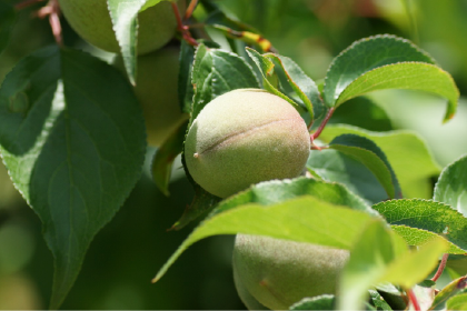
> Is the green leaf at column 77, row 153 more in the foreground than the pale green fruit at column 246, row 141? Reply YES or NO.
NO
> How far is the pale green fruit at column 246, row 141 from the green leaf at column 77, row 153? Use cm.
The distance separating the pale green fruit at column 246, row 141 and the green leaf at column 77, row 153 is roughly 6.5cm.
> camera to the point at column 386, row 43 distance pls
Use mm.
Relative to the camera, the point at column 386, row 43 sits at a depth of 289mm.
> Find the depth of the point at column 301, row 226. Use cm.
Measured from the camera, the point at column 301, row 226 is 20.9cm away.
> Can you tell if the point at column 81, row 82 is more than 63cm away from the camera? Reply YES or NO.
NO
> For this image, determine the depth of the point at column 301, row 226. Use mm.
Seen from the camera, the point at column 301, row 226 lies at a depth of 209mm.
